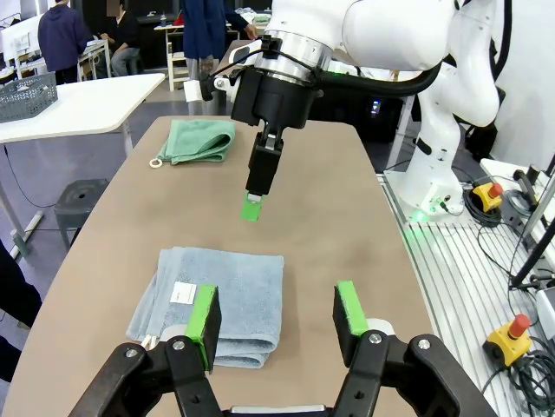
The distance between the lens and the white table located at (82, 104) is 102.9 centimeters.
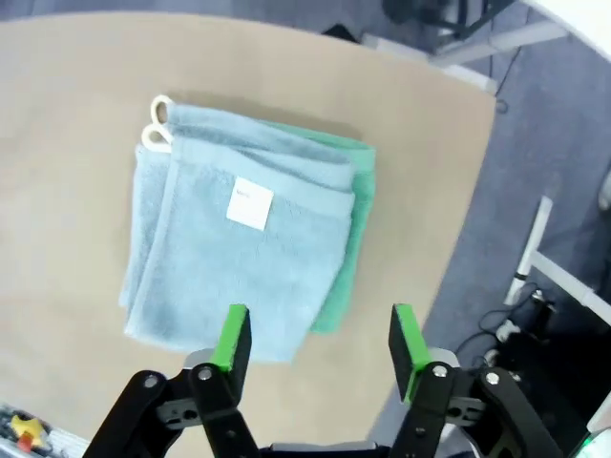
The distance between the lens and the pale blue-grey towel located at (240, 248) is 27.6 centimeters.
